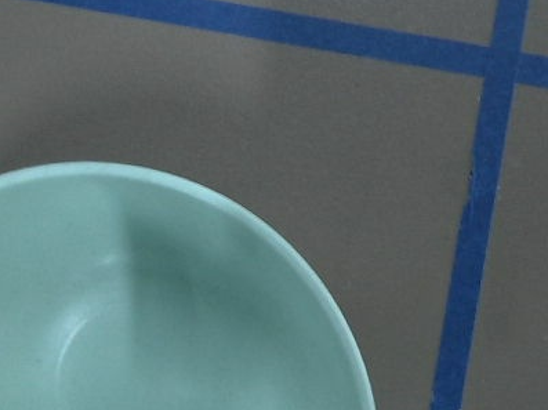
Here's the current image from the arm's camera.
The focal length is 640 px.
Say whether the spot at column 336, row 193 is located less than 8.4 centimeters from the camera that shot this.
no

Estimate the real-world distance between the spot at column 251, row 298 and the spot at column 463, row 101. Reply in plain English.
It comes to 9.3 centimeters.

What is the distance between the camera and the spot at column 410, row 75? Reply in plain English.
Maybe 20.5 centimeters.

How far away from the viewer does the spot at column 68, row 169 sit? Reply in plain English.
About 15.0 centimeters from the camera.

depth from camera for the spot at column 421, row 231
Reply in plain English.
20.5 centimeters.

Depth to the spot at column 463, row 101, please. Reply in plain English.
The depth is 20.5 centimeters.

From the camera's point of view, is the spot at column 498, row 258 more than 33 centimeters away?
no

